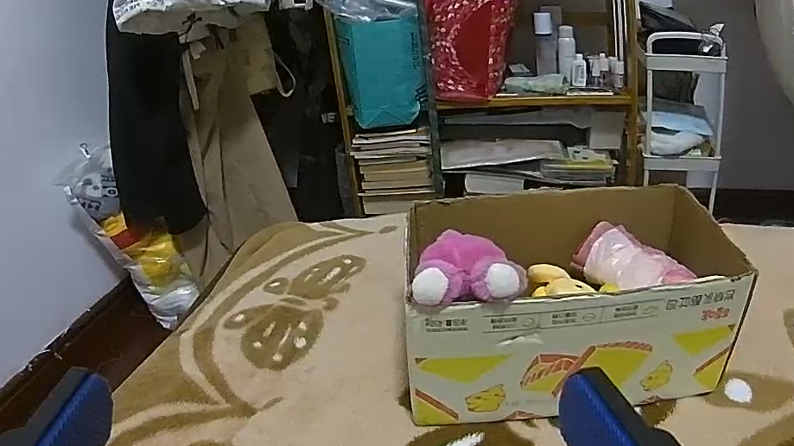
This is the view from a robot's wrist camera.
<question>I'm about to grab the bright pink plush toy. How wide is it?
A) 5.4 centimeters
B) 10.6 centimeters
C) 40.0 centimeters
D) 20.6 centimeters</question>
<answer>A</answer>
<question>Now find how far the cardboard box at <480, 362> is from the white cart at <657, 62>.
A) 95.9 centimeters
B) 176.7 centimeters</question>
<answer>A</answer>
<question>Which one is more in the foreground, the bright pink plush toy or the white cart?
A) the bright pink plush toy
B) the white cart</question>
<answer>A</answer>
